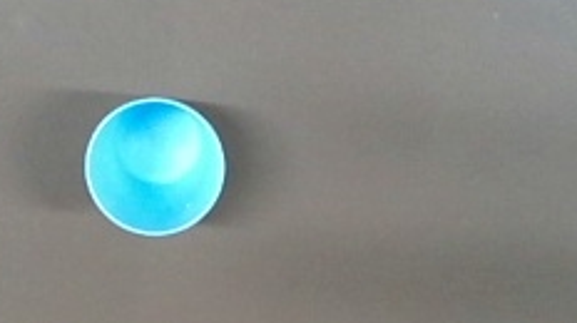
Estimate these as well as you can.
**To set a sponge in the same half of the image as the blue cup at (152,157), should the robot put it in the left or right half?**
left

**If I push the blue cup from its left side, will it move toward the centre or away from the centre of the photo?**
toward the centre

